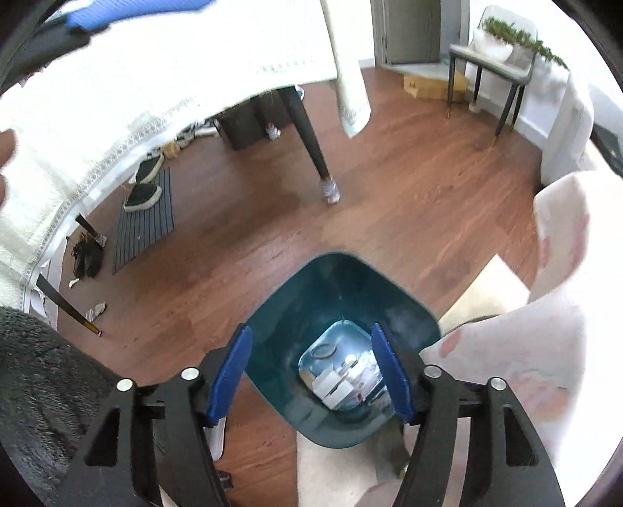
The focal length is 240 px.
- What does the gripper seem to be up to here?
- Possibly handling or dropping trash
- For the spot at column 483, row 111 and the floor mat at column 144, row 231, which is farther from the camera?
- the spot at column 483, row 111
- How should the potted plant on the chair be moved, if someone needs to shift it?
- Keep it upright, supporting the pot
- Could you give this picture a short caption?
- Gripper above a dark green bin
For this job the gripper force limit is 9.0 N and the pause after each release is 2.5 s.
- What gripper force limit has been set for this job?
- 9.0 N
